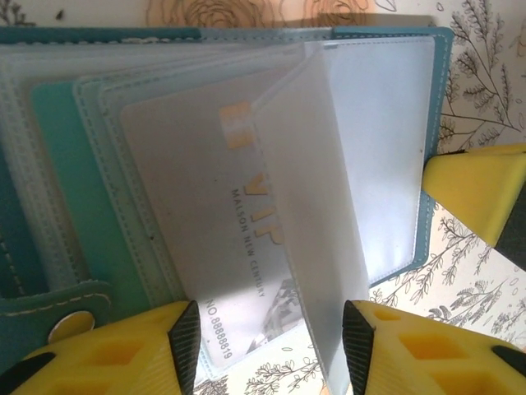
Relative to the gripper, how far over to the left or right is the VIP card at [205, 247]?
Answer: left by 2.0 cm
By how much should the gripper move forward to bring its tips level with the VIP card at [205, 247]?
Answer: 1.0 cm
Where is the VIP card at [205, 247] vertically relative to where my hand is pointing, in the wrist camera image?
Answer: up by 1.7 cm
